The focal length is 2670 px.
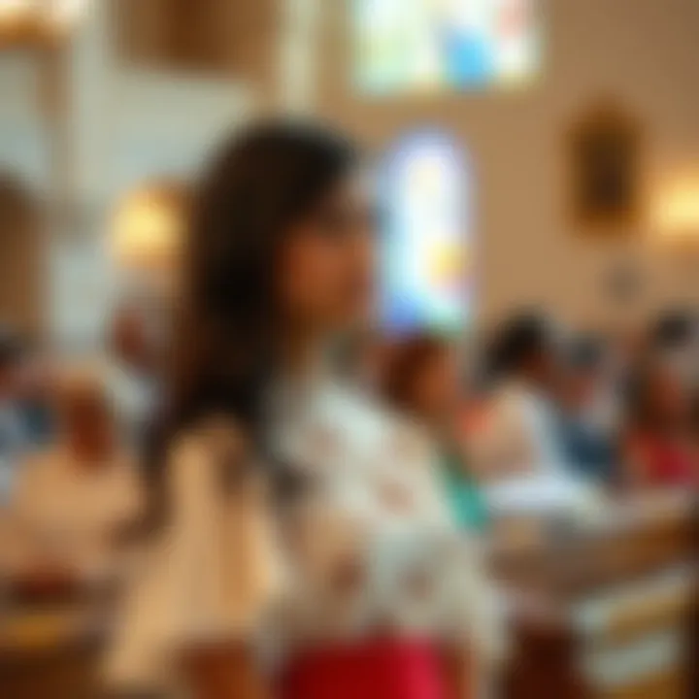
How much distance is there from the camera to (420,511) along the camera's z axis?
2.31 meters

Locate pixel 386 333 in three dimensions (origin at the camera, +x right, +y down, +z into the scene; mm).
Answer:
(46, -20, 3309)

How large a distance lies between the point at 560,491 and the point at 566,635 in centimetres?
191

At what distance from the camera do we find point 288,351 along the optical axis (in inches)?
84.6

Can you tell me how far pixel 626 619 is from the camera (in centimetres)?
454

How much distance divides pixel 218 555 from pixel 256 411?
118 mm

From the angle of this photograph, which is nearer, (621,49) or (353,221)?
(353,221)

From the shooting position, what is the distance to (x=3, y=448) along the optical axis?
6.97m

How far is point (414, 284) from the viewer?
18.4 metres

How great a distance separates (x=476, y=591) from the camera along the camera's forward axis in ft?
7.87

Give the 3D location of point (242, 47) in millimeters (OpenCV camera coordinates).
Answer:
(-617, -1739, 15332)

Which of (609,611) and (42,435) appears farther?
(42,435)

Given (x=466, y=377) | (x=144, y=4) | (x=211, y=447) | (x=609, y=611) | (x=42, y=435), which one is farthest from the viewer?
(x=144, y=4)

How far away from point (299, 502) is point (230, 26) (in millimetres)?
13700

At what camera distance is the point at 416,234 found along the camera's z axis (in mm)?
18455

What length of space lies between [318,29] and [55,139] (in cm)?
473

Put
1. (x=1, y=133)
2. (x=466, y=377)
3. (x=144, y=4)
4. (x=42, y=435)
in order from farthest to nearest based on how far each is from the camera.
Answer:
1. (x=144, y=4)
2. (x=1, y=133)
3. (x=466, y=377)
4. (x=42, y=435)

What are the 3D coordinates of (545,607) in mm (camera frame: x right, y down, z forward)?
(318, 418, 4329)

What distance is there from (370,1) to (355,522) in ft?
54.9

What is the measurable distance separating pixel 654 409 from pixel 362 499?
19.5 feet

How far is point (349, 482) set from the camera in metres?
2.22

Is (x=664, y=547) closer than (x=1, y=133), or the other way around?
(x=664, y=547)

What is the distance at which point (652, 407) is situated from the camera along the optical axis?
8108 millimetres
